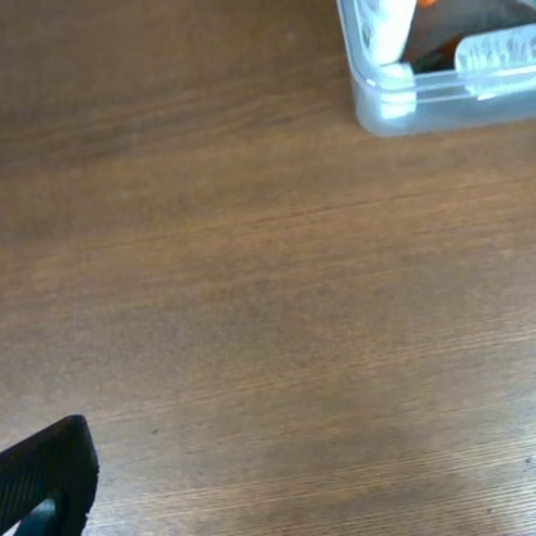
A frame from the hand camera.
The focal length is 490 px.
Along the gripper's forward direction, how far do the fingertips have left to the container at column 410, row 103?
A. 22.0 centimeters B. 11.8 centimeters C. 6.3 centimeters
A
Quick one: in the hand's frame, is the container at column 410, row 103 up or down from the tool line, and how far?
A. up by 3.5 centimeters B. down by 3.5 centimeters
A
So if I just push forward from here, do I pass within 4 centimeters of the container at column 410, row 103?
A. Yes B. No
B
